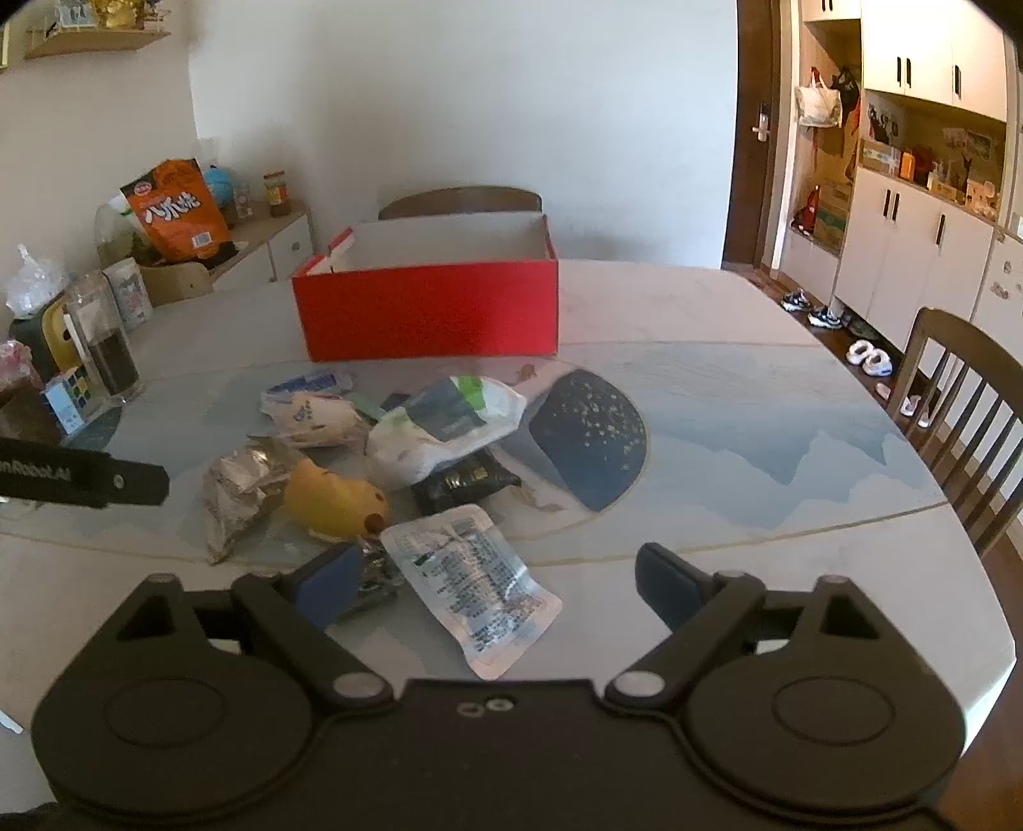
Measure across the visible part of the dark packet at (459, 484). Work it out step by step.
True span ~ 6.6 cm
Opposite edges: (416, 503), (502, 466)
Span in the image = sqrt((502 - 416)**2 + (503 - 466)**2) = 94 px
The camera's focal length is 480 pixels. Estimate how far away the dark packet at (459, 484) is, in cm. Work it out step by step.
Distance = focal length * true span / span in the image = 480 * 6.6 / 94 = 33.7 cm
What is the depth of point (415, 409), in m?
0.34
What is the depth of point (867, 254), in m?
1.81
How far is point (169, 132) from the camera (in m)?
0.89
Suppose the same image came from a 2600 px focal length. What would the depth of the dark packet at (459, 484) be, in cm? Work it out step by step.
Distance = focal length * true span / span in the image = 2600 * 6.6 / 94 = 182.6 cm
